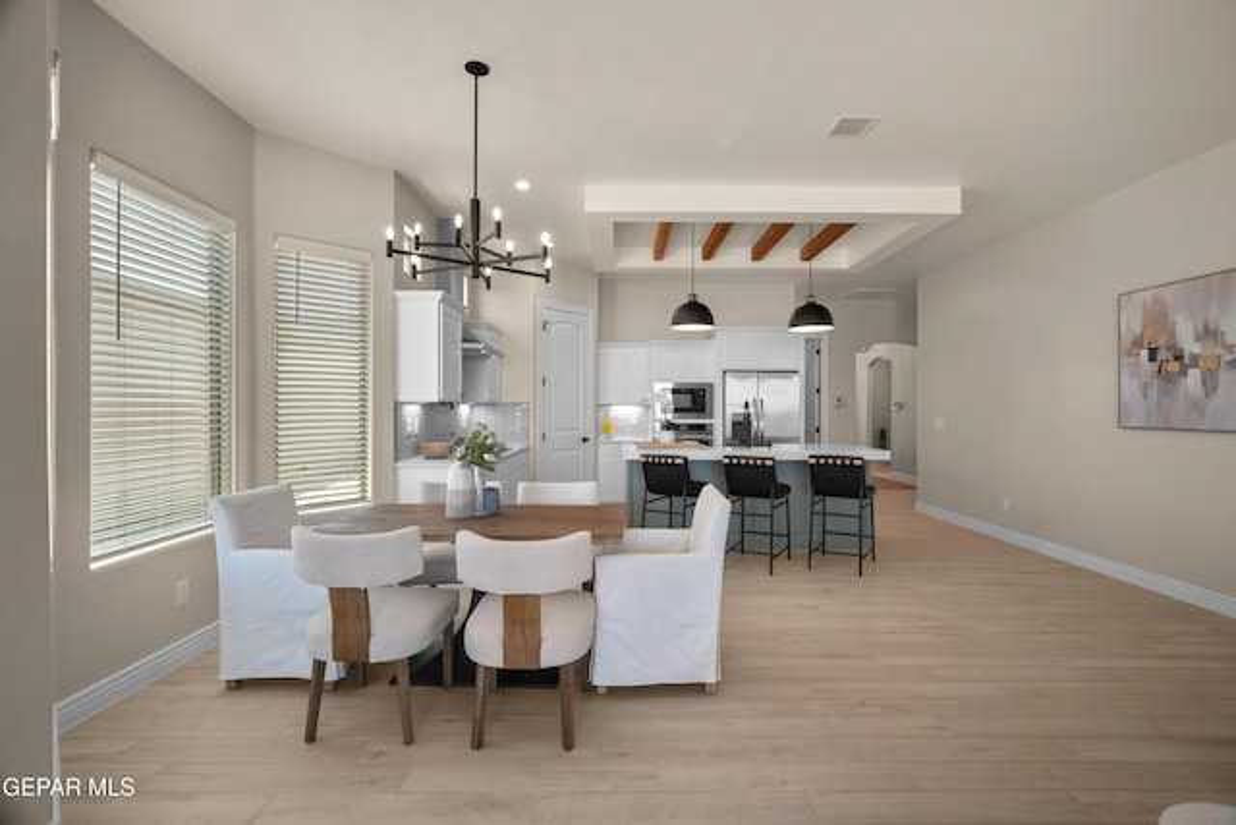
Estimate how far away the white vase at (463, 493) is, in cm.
293.0
